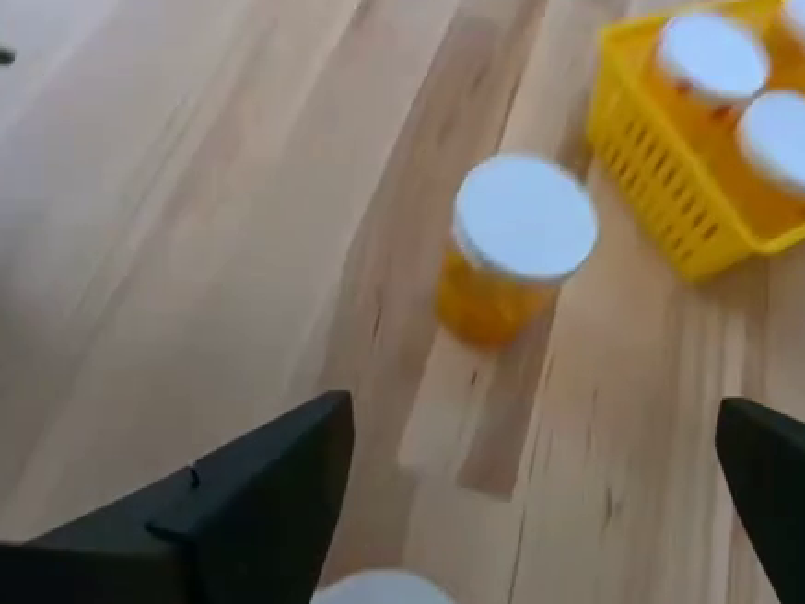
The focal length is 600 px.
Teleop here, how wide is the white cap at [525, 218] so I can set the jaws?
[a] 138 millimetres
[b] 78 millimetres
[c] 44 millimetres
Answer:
c
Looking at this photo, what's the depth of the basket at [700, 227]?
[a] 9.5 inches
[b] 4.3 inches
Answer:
a
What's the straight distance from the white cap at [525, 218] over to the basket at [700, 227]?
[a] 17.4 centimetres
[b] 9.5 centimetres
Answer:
b
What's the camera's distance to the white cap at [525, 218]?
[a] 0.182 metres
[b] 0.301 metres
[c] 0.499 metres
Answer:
a
